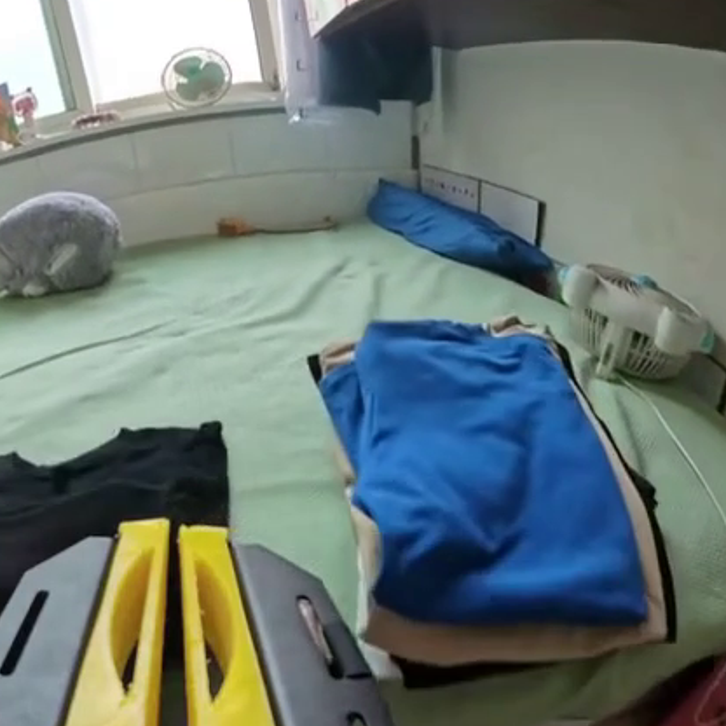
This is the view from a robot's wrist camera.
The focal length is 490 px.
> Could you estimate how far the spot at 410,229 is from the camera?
1593 mm.
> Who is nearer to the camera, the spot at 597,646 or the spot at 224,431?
The spot at 597,646.
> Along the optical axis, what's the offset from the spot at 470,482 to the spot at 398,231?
1280 mm.
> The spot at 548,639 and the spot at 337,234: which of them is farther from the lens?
The spot at 337,234.
